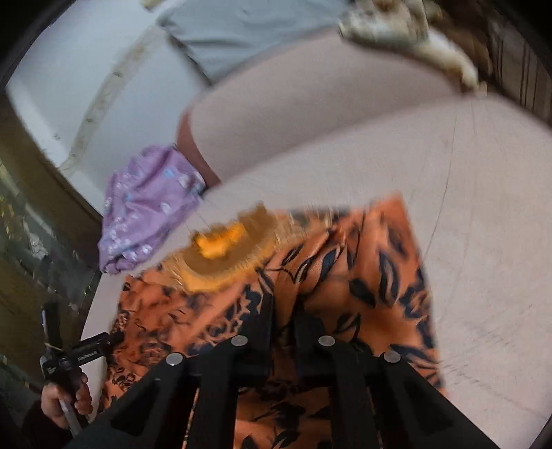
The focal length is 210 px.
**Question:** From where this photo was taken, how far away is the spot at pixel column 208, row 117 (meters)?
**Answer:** 0.363 meters

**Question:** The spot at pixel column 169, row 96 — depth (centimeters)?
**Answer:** 53.2 centimeters

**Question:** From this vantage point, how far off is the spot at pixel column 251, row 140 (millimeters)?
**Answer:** 379 millimeters

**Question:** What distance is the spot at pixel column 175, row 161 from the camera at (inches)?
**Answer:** 15.5 inches

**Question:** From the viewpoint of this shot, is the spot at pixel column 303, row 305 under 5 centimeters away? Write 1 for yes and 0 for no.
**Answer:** 0

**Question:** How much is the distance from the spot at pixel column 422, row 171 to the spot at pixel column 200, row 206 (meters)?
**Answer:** 0.325 meters

